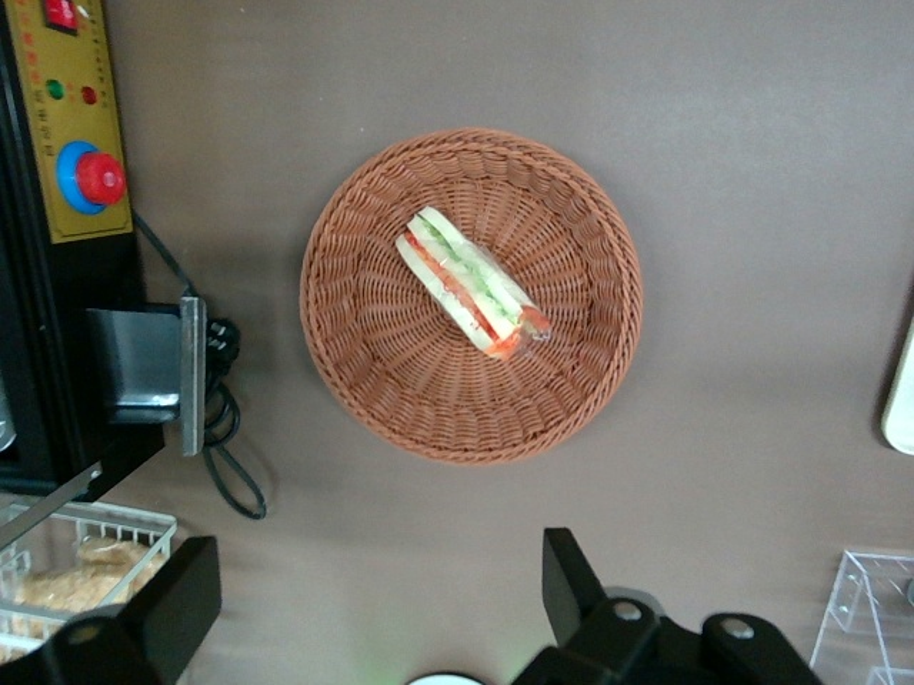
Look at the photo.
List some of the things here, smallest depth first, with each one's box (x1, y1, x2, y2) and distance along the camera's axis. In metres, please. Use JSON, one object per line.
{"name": "wrapped sandwich", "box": [396, 207, 550, 360], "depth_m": 0.407}
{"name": "black yellow control box", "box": [0, 0, 163, 498], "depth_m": 0.446}
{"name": "brown wicker basket", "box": [300, 128, 641, 464], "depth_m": 0.535}
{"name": "clear acrylic box", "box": [811, 551, 914, 685], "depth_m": 0.600}
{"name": "white wire basket", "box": [0, 502, 177, 662], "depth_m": 0.650}

